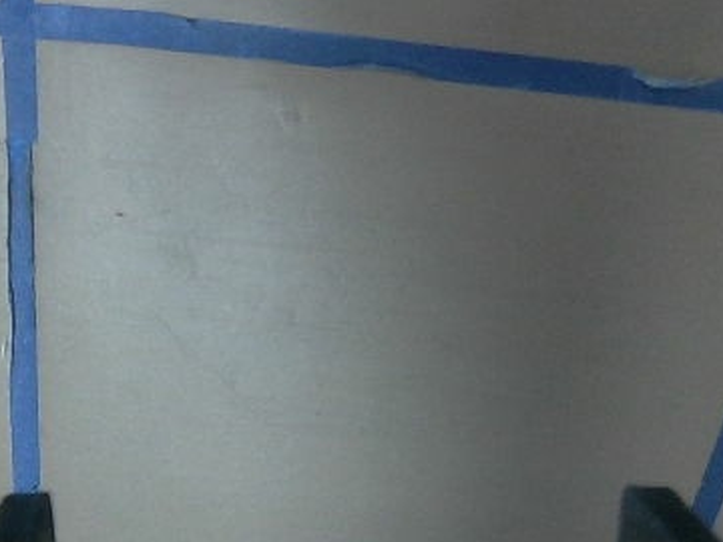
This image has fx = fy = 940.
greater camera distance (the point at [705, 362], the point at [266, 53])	The point at [705, 362]
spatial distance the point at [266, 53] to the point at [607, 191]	10.8 centimetres
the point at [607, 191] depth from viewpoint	28.6 centimetres
